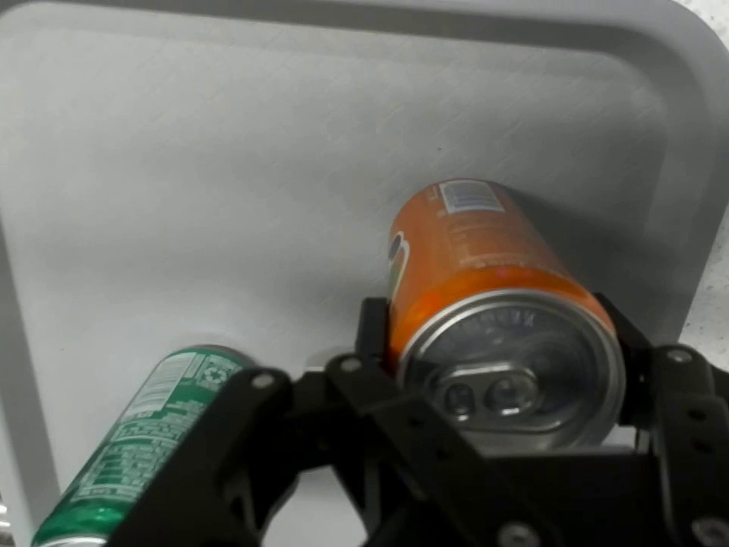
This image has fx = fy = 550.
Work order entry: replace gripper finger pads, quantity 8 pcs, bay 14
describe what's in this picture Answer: A black gripper is holding an orange drink can over a grey tray, with a green can lying at the lower left.
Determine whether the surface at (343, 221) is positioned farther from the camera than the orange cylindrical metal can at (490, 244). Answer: yep
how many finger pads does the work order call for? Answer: The work order calls for 8 pcs.
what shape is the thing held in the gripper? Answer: Cylindrical, with a round end
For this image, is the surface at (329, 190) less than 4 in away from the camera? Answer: nope
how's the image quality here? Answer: A bit soft, with muted lighting
